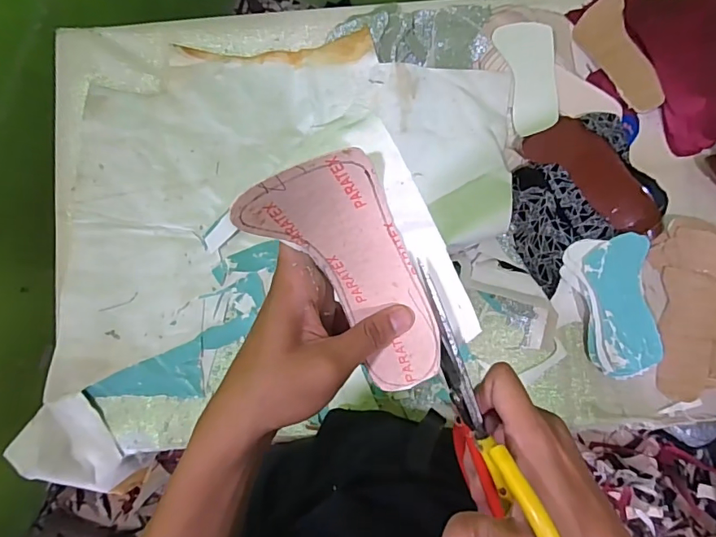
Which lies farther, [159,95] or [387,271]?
[159,95]

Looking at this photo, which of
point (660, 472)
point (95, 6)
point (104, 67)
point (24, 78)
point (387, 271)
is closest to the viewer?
point (387, 271)

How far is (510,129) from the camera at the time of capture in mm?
657

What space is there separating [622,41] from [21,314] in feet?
3.95

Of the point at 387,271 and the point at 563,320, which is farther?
the point at 563,320

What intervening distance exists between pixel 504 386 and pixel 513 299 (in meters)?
0.37

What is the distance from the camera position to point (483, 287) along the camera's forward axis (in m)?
0.64

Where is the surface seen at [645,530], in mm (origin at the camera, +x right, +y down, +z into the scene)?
(786, 715, 1309)

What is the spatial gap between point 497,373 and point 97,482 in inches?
23.86

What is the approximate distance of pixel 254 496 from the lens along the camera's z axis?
50.9 centimetres

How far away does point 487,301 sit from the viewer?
2.117 feet

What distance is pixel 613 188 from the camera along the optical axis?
625mm

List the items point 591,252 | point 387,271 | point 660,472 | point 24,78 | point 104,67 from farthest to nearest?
1. point 660,472
2. point 24,78
3. point 104,67
4. point 591,252
5. point 387,271

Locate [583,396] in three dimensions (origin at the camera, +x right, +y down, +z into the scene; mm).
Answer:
(301, 171, 638)

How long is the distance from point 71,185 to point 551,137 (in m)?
0.66

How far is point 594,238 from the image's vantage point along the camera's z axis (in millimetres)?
626

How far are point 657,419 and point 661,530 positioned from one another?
0.97 m

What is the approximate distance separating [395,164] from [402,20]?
49.4 cm

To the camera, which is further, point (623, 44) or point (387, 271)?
point (623, 44)

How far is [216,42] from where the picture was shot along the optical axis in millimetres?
692

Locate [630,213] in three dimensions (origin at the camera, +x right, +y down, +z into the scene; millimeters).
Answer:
(355, -71, 624)

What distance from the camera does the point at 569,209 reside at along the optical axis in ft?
2.08

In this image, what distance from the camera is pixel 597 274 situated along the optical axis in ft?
2.02
